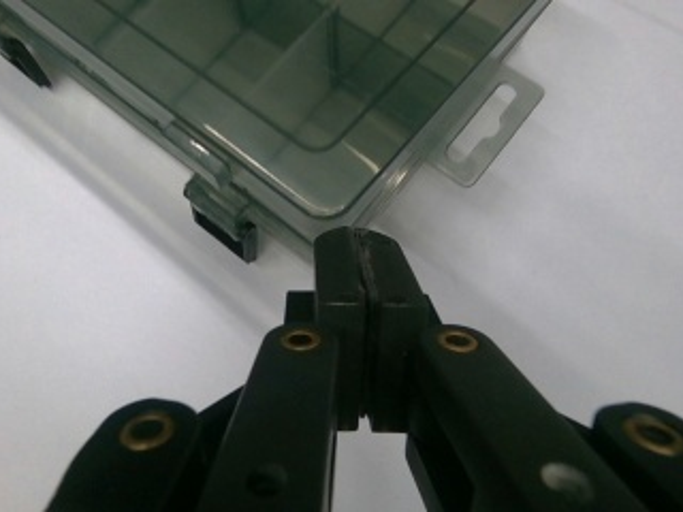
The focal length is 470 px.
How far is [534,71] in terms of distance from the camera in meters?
0.187

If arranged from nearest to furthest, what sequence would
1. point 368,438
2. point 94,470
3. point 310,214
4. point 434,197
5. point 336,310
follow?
point 94,470 < point 336,310 < point 310,214 < point 368,438 < point 434,197

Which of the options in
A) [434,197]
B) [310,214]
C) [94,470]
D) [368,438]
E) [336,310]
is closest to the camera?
[94,470]

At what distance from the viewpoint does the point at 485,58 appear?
14.1cm

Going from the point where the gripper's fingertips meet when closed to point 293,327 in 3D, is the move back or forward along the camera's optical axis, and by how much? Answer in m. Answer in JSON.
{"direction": "back", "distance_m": 0.037}

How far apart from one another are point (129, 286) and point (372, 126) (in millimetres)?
109

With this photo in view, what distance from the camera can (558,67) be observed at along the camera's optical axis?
0.187 m

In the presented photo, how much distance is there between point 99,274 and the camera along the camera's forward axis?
167 mm

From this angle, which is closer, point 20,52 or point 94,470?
point 94,470

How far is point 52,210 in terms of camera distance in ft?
0.570

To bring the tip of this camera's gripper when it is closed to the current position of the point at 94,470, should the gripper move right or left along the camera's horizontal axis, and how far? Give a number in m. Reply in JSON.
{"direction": "left", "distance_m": 0.030}

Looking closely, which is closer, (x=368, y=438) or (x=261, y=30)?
(x=368, y=438)

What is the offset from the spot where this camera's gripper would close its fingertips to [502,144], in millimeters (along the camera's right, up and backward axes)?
(45, 40, -27)

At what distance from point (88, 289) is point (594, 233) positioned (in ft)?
0.605

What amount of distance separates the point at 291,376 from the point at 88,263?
13.6 centimetres

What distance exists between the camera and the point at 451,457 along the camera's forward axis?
6.6 cm

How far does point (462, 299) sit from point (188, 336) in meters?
0.097

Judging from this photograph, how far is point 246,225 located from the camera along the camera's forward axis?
14.3 centimetres

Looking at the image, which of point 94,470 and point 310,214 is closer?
point 94,470

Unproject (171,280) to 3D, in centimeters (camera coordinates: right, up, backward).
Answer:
(-6.2, -0.9, -16.6)

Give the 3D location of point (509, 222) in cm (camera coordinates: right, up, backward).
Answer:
(6.0, 1.2, -17.1)

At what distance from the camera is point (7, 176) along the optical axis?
0.177 m

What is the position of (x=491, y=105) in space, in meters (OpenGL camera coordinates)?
(0.045, 0.046, -0.143)

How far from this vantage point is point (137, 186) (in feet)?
0.577

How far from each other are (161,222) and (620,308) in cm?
16.6

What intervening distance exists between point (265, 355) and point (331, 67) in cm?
13.0

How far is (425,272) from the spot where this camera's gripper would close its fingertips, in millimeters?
60
